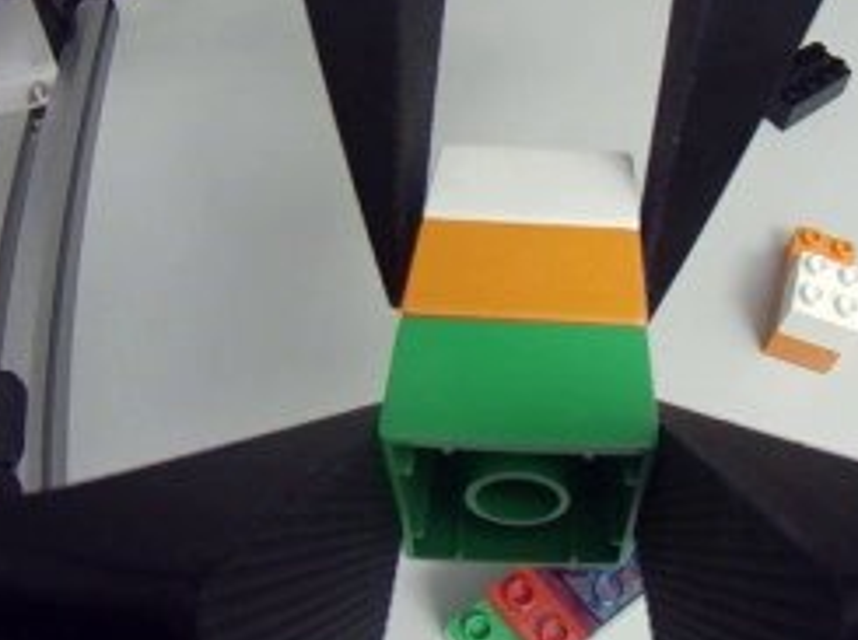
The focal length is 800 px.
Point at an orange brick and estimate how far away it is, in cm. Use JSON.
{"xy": [516, 271], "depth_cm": 10.7}
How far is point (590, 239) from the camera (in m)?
0.112
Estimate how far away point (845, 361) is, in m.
0.336
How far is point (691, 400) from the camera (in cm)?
31.9
